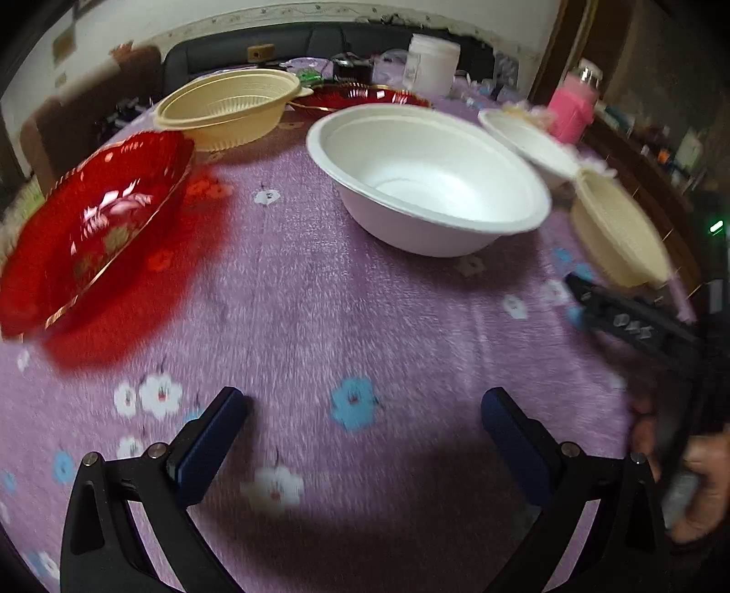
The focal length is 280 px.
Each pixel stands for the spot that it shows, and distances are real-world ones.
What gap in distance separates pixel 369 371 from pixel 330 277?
5.7 centimetres

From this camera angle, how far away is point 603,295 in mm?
109

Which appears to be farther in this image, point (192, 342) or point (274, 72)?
point (274, 72)

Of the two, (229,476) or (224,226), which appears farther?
(224,226)

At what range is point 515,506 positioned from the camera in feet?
0.318

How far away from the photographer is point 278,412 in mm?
113

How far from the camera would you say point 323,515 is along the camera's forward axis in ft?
0.301

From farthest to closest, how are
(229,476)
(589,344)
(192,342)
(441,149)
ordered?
(441,149) > (589,344) > (192,342) > (229,476)

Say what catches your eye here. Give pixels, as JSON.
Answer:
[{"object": "dark sofa", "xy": [221, 50]}]

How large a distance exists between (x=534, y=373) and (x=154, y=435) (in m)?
0.203

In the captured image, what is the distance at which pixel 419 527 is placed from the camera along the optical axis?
92 mm

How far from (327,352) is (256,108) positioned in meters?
0.186

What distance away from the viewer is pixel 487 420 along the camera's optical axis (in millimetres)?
102

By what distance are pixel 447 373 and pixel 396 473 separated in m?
0.054

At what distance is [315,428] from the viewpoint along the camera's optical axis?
4.40 inches

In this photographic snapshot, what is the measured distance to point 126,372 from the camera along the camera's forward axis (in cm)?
10.7

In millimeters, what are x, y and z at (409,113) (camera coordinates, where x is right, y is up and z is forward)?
(36, 152, 180)

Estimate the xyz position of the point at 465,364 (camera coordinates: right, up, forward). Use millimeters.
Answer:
(52, -29, 136)
